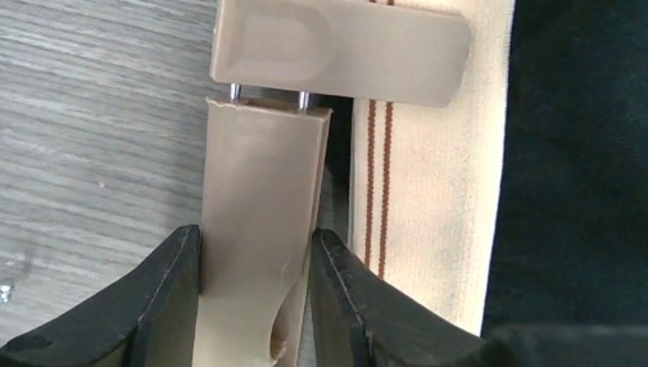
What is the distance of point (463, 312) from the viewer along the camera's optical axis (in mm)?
141

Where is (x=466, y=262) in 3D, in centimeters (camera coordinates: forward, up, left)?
(13.8, -1.9, -3.4)

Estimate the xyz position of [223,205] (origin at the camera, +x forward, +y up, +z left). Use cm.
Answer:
(13.1, -0.5, 2.4)

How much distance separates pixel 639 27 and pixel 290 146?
0.238ft

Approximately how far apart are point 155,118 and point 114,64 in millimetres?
19

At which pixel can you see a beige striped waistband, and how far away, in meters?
(434, 168), 0.132 meters

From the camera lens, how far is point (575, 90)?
12.0cm

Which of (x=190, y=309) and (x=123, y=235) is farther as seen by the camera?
(x=123, y=235)

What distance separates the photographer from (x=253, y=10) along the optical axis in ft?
0.36

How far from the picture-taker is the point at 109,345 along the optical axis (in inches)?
2.66

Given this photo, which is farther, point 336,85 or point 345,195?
point 345,195

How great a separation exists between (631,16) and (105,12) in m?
0.12

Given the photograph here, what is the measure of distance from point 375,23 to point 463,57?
0.069ft

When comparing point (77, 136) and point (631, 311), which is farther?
point (77, 136)

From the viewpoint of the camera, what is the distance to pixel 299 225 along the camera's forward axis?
0.13 meters

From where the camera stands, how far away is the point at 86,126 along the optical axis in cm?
15.6

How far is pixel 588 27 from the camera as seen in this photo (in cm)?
11.6

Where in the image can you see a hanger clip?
(330, 51)

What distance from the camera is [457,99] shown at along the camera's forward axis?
0.13 metres
